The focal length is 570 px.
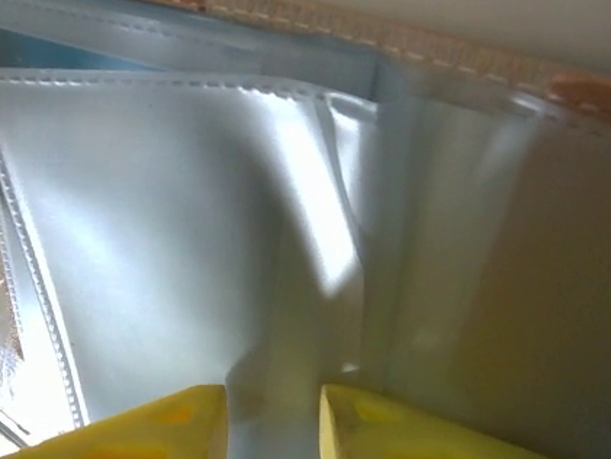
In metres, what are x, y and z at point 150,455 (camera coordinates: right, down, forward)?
(-0.019, 0.028, 0.070)

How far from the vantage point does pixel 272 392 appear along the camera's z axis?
0.303ft

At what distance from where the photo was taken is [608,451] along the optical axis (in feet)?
0.236

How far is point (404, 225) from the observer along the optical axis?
0.068 metres

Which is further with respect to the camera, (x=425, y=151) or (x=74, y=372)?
(x=74, y=372)

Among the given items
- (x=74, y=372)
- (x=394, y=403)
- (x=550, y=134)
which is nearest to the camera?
(x=550, y=134)

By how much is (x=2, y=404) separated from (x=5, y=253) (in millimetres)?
90

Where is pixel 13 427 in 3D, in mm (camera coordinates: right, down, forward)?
(-100, 68, 191)

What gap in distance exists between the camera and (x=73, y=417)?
132 mm

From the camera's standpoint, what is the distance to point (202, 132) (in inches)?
2.92

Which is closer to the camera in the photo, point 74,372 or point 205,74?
point 205,74

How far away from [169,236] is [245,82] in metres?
0.030

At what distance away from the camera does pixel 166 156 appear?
7.9cm

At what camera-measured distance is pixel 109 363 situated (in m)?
0.112

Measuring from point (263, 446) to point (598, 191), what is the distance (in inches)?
2.69

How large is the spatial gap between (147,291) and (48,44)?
42 millimetres

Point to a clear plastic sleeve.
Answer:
(170, 224)

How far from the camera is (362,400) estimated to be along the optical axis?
84 millimetres
